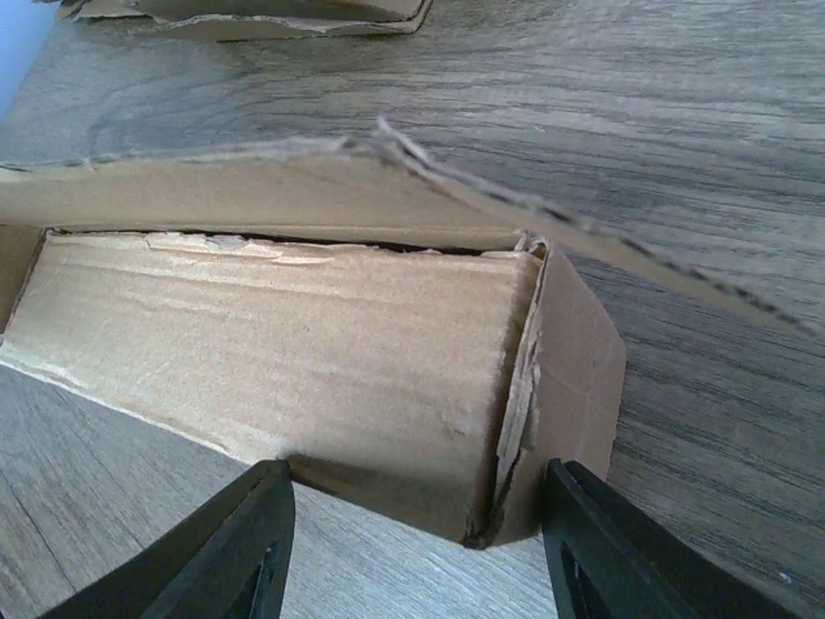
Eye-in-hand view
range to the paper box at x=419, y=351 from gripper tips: 2.7 centimetres
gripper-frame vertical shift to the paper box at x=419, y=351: up by 2.6 centimetres
